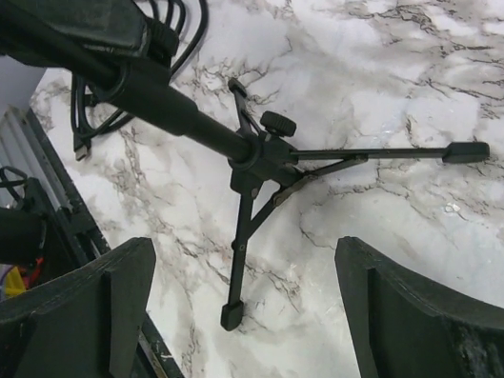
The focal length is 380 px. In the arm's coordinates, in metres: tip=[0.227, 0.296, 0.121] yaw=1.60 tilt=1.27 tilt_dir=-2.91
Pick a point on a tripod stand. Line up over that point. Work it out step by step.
Tripod stand: pixel (258, 152)
Where the gripper would land: (344, 276)
Gap right in the picture: about -0.013 m
Gap up in the picture: about 0.057 m
Picture right, in the arm's axes = (cos(yaw), sin(yaw)) = (cos(1.60), sin(1.60)) = (-0.029, 1.000)
Picture up, in the arm's axes = (-sin(yaw), cos(yaw)) = (-1.000, -0.029)
Move = gap right * picture right + gap up * picture up = -0.013 * (-0.029, 1.000) + 0.057 * (-1.000, -0.029) = (-0.057, -0.015) m
Goal = tip + move = (0.227, 0.296) + (-0.057, -0.015) = (0.170, 0.281) m
Length of the move = sqrt((-0.057)^2 + (-0.015)^2) = 0.059 m
Lined up before moving (within 0.02 m)? 0.059 >= 0.02, so no
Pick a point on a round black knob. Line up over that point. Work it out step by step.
Round black knob: pixel (279, 125)
Where the gripper would land: (344, 276)
Gap right in the picture: about -0.007 m
Gap up in the picture: about 0.078 m
Picture right, in the arm's axes = (cos(yaw), sin(yaw)) = (cos(1.60), sin(1.60)) = (-0.029, 1.000)
Picture up, in the arm's axes = (-sin(yaw), cos(yaw)) = (-1.000, -0.029)
Move = gap right * picture right + gap up * picture up = -0.007 * (-0.029, 1.000) + 0.078 * (-1.000, -0.029) = (-0.078, -0.009) m
Goal = tip + move = (0.227, 0.296) + (-0.078, -0.009) = (0.149, 0.287) m
Length of the move = sqrt((-0.078)^2 + (-0.009)^2) = 0.079 m
Lined up before moving (within 0.02 m)? 0.079 >= 0.02, so no
